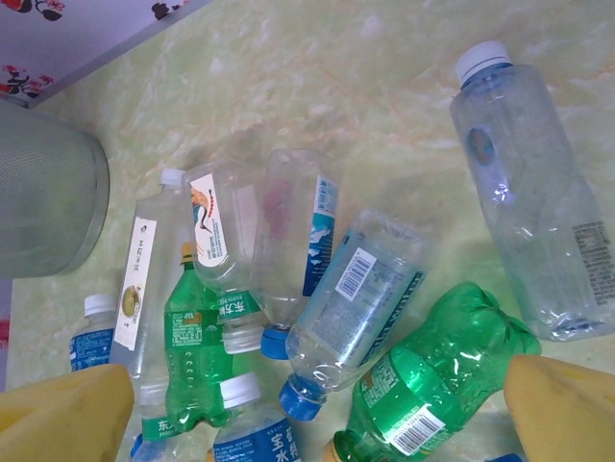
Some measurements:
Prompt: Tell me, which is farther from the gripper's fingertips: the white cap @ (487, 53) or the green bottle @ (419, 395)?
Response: the white cap

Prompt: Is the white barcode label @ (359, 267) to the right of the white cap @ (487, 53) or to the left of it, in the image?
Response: left

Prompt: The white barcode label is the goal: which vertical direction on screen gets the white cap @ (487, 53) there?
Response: down

